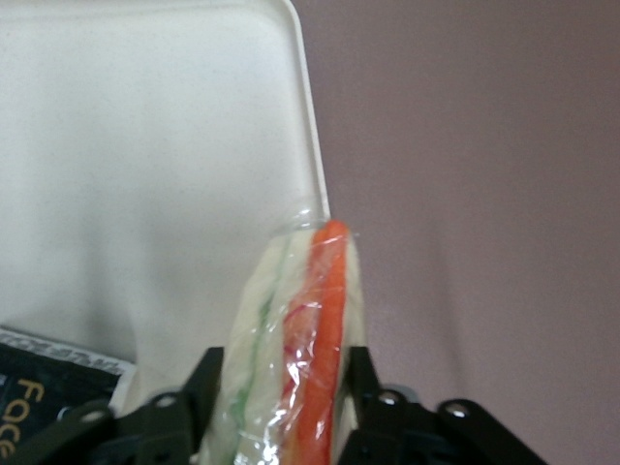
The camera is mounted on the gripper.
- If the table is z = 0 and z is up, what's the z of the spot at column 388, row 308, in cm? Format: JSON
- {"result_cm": 0.0}
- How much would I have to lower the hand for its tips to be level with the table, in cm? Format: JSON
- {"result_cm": 4.6}
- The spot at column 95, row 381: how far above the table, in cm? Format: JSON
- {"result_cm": 2.7}
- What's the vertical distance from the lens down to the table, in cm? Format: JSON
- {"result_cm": 20.5}
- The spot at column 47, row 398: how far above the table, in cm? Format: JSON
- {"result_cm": 3.1}
